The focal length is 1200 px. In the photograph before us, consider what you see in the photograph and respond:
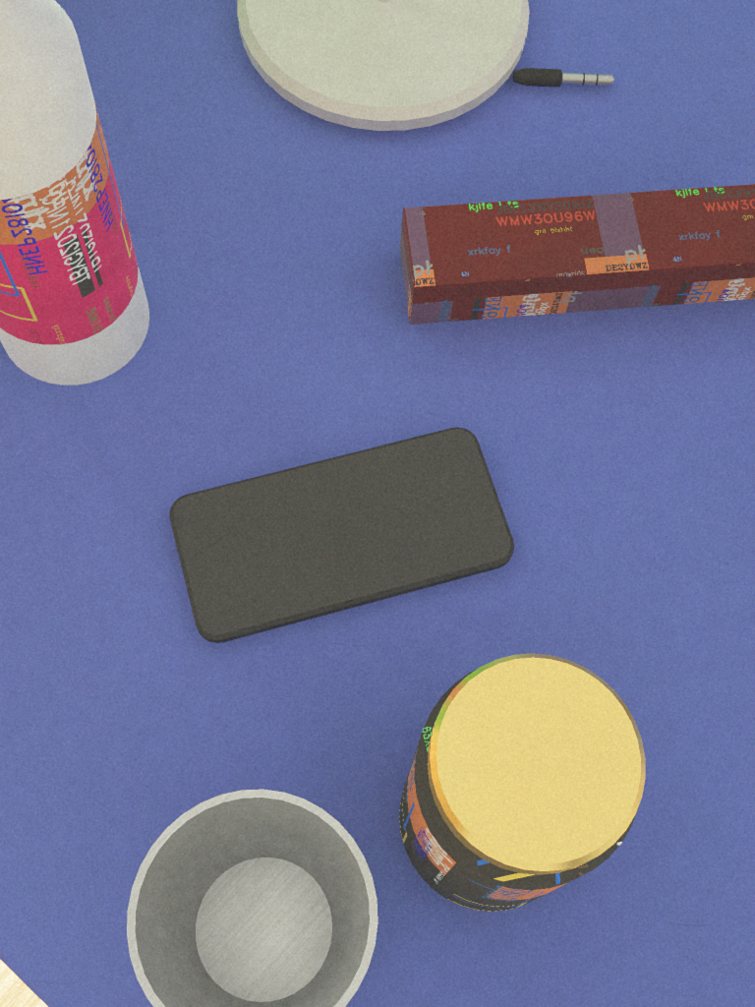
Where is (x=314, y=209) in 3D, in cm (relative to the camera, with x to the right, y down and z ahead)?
(-3.4, -15.8, 64.6)

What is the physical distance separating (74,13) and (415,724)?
17.85 inches

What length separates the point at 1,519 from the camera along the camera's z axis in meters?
0.571

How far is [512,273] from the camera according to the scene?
591 mm

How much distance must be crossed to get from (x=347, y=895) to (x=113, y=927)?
0.108m

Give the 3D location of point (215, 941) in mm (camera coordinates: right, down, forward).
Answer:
(-67, 182, 499)

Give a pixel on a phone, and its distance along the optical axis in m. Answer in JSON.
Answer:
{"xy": [338, 534], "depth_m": 0.566}

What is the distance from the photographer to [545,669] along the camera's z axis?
40.4 cm

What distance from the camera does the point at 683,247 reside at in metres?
0.600

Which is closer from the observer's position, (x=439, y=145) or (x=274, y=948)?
(x=274, y=948)

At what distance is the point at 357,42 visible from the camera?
66.8 cm

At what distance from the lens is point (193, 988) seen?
1.514 feet

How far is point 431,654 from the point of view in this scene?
0.553 m

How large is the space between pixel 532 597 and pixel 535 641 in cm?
2.2

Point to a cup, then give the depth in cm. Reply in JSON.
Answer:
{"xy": [253, 907], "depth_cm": 50.5}

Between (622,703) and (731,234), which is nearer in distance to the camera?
(622,703)

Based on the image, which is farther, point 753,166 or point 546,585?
point 753,166

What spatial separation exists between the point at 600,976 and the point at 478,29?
0.496m

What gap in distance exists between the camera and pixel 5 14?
0.409 metres
